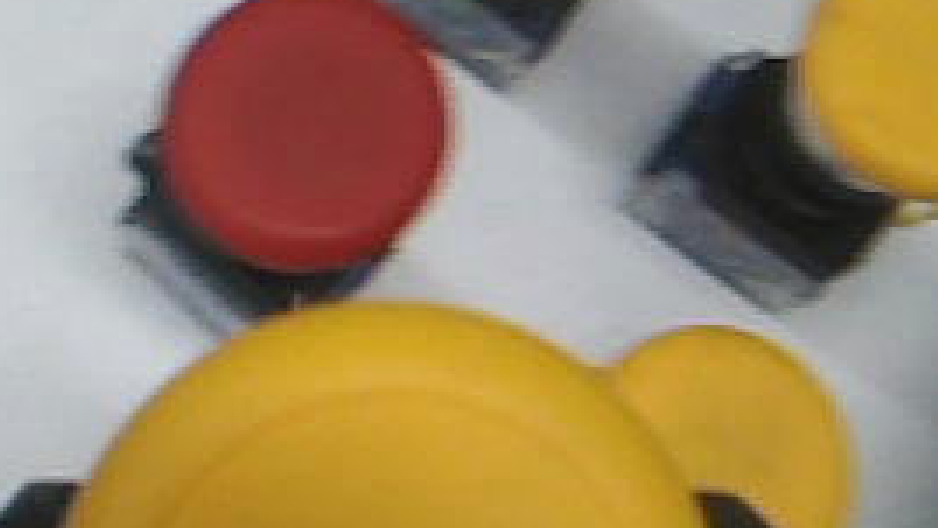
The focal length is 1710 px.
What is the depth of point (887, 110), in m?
0.234
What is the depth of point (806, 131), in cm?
24.4
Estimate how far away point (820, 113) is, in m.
0.235
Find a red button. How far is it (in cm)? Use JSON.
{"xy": [306, 127], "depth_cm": 21.9}
